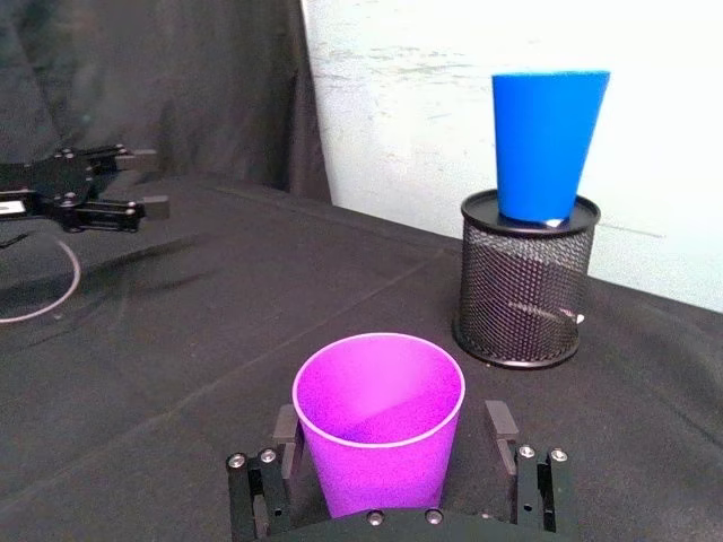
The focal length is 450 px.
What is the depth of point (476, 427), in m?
0.248
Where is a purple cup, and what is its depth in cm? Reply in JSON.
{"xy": [377, 395], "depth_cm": 17.5}
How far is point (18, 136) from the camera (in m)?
0.683
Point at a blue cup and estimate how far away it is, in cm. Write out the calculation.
Position in the image: (546, 112)
Edges: (551, 72), (551, 219)
Size in pixels = 219 - 72 = 147 px
Actual size: about 8.2 cm
Distance from the camera = focal length * actual size / size in pixels = 450 * 8.2 / 147 = 25.1 cm
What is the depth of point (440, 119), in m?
0.786
